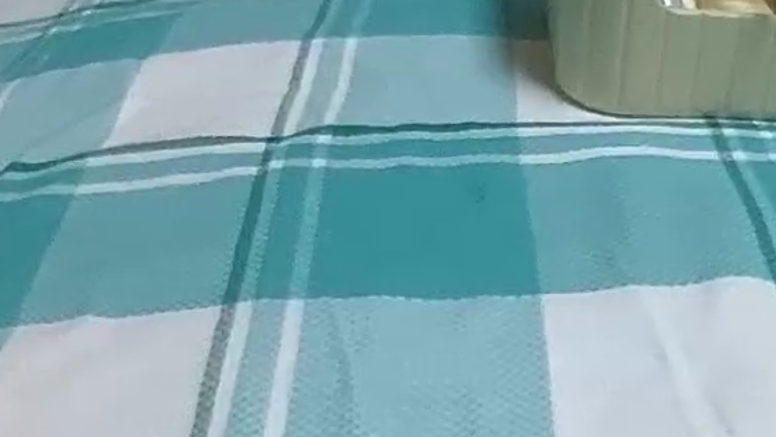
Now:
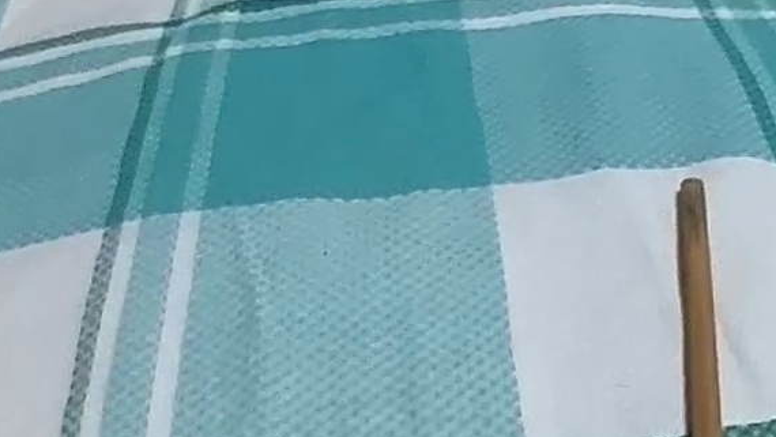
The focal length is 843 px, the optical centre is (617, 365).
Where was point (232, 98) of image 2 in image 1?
[328, 209]
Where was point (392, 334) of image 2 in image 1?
[459, 405]
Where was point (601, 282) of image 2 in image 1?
[625, 373]
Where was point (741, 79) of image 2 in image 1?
[749, 213]
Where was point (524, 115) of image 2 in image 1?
[569, 238]
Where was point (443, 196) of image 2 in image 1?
[502, 301]
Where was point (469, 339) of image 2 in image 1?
[519, 412]
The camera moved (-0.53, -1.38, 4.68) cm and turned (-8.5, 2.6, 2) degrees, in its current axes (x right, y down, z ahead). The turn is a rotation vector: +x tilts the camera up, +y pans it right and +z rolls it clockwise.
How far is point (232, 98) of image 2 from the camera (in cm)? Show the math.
Same point in image 1: (328, 209)
Lens distortion: too large to triangulate
Depth ≈ 20.9 cm
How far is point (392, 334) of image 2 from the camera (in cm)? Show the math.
Same point in image 1: (459, 405)
Lens distortion: small
With the camera's turn undone = (459, 405) rotated by (8.5, -2.6, -2) degrees = (418, 286)
Parallax in y = 286 − 334 = -48 px
Pixels from centre = 286 − 365 = -79 px
Depth = (focal length × move down − pixels from centre × move ahead) / parallax = (843 × (-1.38) − (-79) × 4.68) / (-48) = (-1163.34 − (-369.72)) / (-48) = -793.62 / (-48) = 16.5 cm
